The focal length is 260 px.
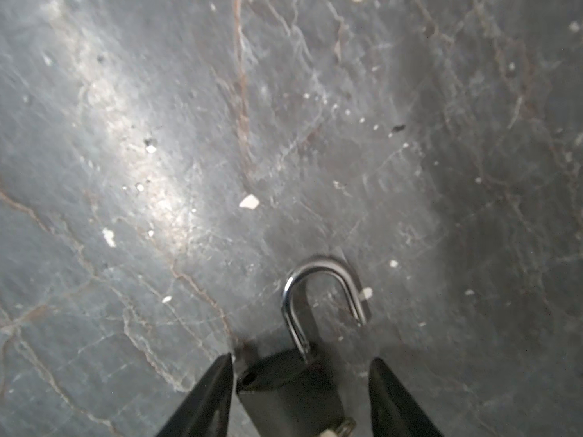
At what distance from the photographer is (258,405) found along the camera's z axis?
0.09 m

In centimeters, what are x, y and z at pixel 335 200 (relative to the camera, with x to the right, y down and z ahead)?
(1.4, -0.5, 8.4)

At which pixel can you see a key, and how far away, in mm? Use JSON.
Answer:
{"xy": [334, 433], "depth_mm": 99}

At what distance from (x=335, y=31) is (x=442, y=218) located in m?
0.06

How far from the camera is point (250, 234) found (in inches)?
3.45

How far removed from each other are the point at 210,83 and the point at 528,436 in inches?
7.19

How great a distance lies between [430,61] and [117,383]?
0.495ft

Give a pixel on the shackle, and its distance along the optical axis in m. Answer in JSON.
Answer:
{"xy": [292, 309], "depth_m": 0.095}

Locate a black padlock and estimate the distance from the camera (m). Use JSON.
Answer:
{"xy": [287, 394], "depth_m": 0.090}

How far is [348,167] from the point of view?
8.1 centimetres

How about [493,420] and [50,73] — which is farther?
[493,420]

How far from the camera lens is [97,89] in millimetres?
76

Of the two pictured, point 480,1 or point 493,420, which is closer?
point 480,1

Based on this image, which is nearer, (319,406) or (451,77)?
(451,77)

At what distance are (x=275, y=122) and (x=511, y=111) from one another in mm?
71

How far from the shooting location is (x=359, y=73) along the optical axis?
7.4 centimetres

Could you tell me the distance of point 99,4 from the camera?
71 millimetres

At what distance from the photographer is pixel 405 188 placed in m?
0.08

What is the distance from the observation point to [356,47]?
0.07 meters

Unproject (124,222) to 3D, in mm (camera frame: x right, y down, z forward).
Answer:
(-54, 1, 87)
